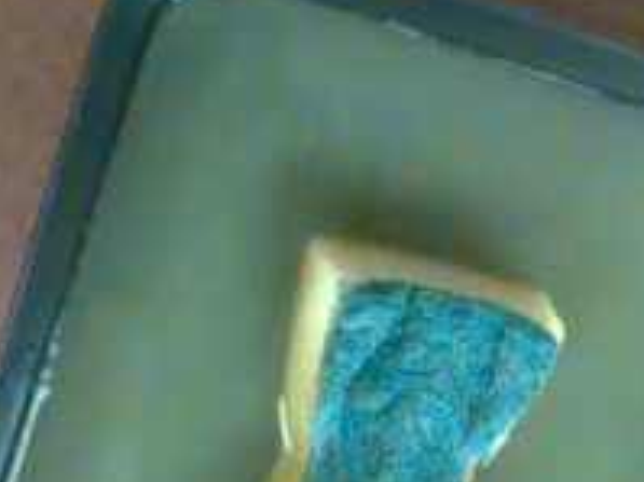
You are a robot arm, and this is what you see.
What's the camera's distance to point x=564, y=334?
25.5 cm
What's the camera's distance to point x=341, y=344?
22.3 cm
What's the camera's distance to point x=85, y=156?
22.4 cm
What's the camera's distance to point x=270, y=156?
24.1 cm
What's the camera's distance to point x=571, y=82?
24.3 cm
